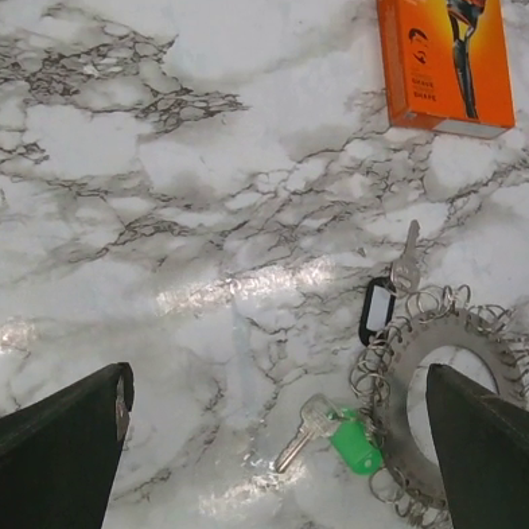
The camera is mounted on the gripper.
(1) With y growing downward, would a filter keeping objects whose y is smaller than the y of the silver key at (315, 426) keep the black tag at (378, 308)?
Solution: Yes.
(2) If you spun the picture half a turn, which of the silver key at (315, 426) or the black tag at (378, 308) would sit lower in the frame?
Solution: The black tag.
